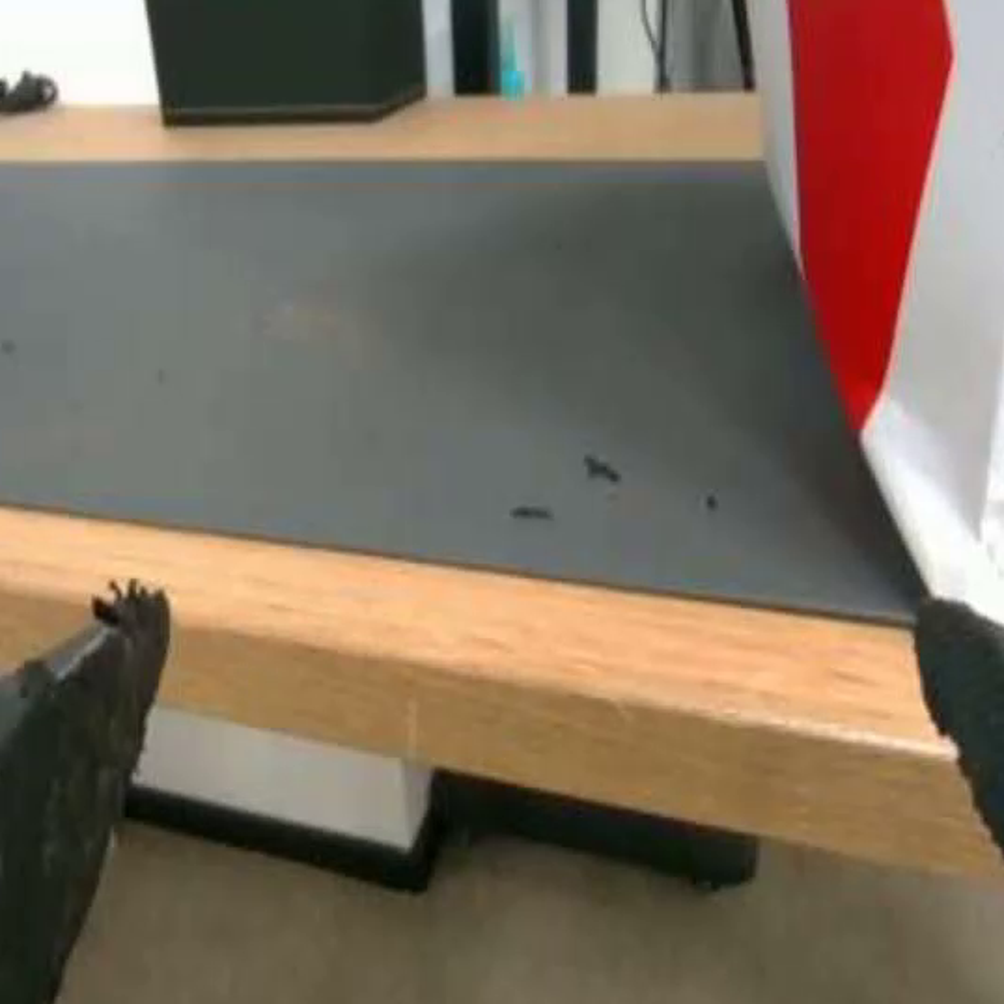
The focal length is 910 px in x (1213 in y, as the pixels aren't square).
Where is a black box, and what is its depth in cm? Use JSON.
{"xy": [264, 38], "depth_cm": 73.3}
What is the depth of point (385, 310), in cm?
39.2
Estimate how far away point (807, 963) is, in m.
1.241
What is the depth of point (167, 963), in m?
1.308
